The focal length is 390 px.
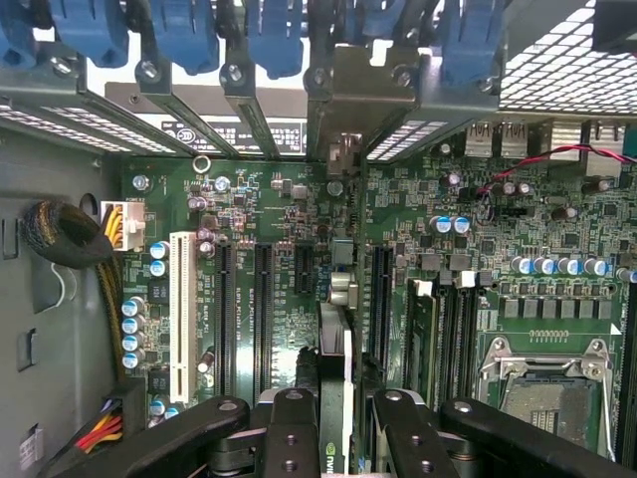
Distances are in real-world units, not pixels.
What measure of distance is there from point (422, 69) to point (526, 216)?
0.15 meters

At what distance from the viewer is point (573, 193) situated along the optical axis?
209 mm

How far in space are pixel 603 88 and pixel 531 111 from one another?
3.4 centimetres

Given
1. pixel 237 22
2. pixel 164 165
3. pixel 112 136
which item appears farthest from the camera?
pixel 164 165

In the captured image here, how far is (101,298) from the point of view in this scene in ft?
0.64

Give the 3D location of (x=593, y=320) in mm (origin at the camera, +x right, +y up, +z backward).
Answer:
(153, -42, -215)

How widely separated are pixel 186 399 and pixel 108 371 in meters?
0.04

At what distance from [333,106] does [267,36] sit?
1.11 inches

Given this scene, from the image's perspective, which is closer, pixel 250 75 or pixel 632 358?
pixel 250 75

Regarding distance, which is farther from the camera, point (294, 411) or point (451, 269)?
point (451, 269)

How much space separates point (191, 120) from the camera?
125 millimetres

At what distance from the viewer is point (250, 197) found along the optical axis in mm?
203

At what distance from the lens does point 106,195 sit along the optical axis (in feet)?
0.65

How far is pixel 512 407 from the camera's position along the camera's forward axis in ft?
0.70

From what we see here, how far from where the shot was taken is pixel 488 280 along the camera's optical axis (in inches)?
8.05

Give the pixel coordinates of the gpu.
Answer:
[335,344]

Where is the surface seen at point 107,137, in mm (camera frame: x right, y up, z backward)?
(-81, 41, -151)

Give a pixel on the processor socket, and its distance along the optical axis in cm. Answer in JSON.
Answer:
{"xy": [542, 389], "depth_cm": 21.5}

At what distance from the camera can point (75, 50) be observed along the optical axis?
0.09 m
